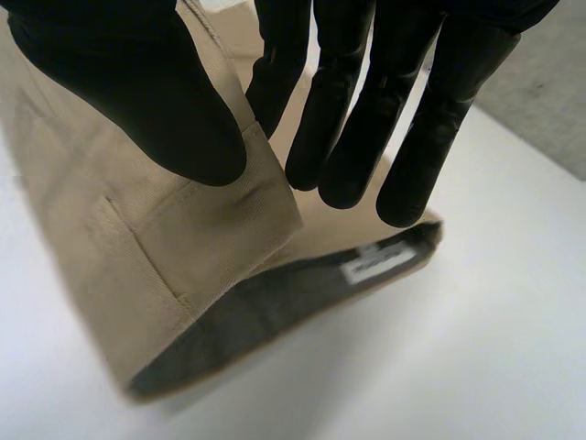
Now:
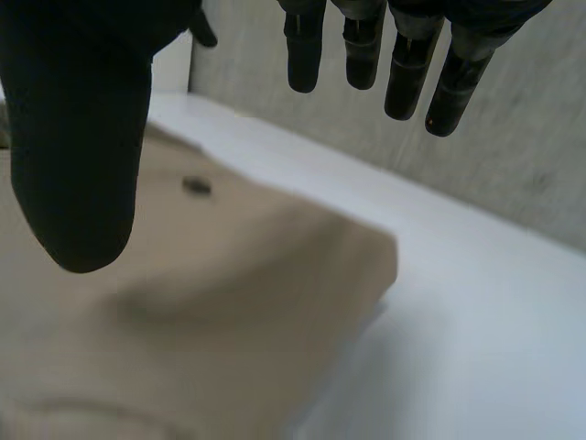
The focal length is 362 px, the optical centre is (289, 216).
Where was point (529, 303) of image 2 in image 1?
[471, 173]
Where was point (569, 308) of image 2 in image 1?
[500, 182]
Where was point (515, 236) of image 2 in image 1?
[496, 133]
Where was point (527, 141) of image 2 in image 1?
[538, 49]
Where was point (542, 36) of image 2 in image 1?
out of view
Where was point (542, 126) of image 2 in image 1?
[556, 36]
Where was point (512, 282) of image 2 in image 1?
[468, 159]
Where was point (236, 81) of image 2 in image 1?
out of view
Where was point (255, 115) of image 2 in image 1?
out of view
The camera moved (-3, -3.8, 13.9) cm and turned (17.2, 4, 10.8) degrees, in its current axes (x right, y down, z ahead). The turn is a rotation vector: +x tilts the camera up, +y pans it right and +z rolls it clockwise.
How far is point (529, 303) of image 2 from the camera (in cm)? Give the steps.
In image 1: (471, 173)
Lens distortion: small
Corrected for the turn = (471, 173) rotated by (-17.2, -4, -10.8) degrees = (439, 251)
Disparity in x = 439 − 529 = -90 px
Pixels from centre = 439 − 289 = 150 px
Depth = (focal length × move right − pixels from centre × move ahead) / disparity = (362 × (-3) − 150 × 13.9) / (-90) = (-1086 − 2085) / (-90) = -3171 / (-90) = 35.2 cm
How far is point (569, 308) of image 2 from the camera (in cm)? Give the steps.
In image 1: (500, 182)
Lens distortion: small
Corrected for the turn = (500, 182) rotated by (-17.2, -4, -10.8) degrees = (468, 255)
Disparity in x = 468 − 569 = -101 px
Pixels from centre = 468 − 289 = 179 px
Depth = (focal length × move right − pixels from centre × move ahead) / disparity = (362 × (-3) − 179 × 13.9) / (-101) = (-1086 − 2488.1) / (-101) = -3574.1 / (-101) = 35.4 cm
